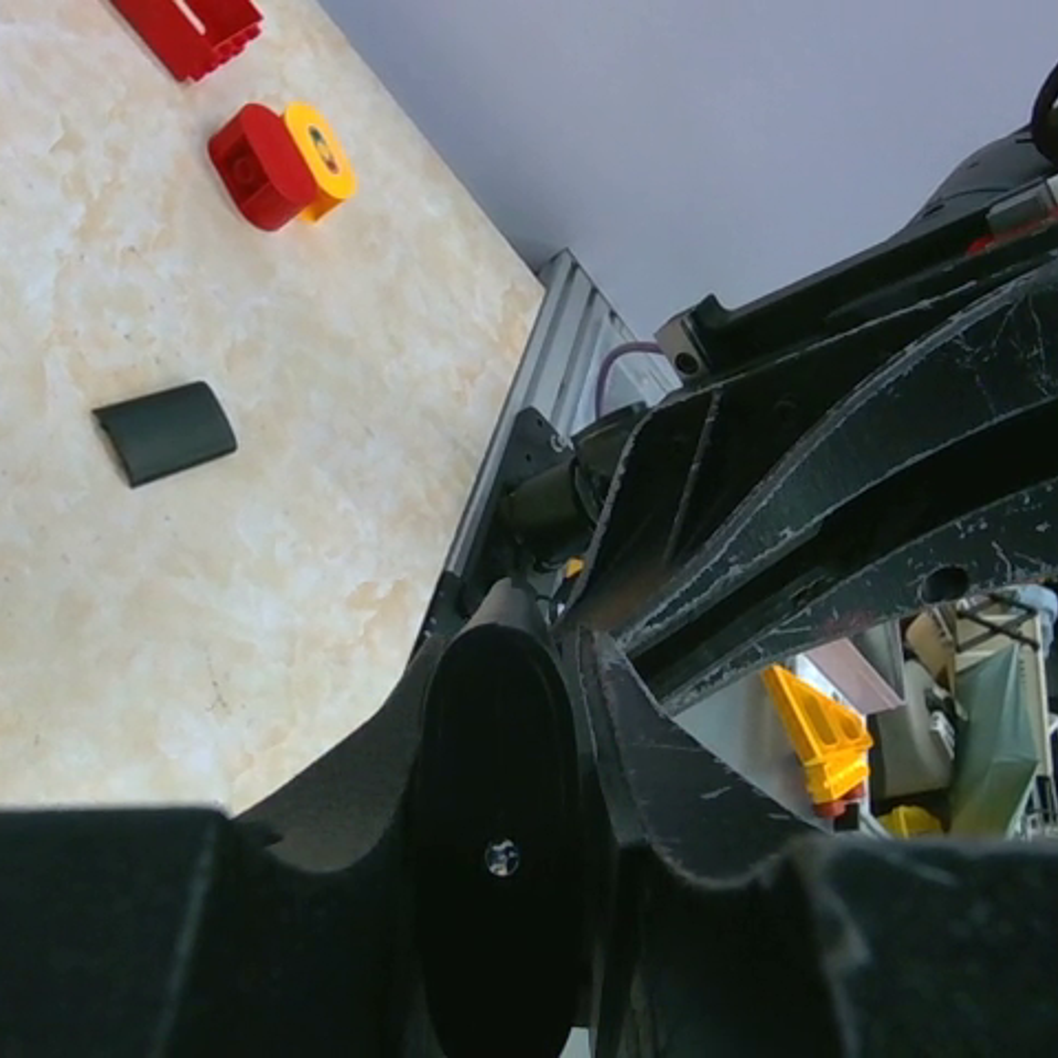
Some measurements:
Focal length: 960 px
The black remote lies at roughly 9 centimeters from the camera.
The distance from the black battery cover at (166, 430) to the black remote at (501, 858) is 41 centimeters.
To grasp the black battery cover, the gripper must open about 4 centimeters.
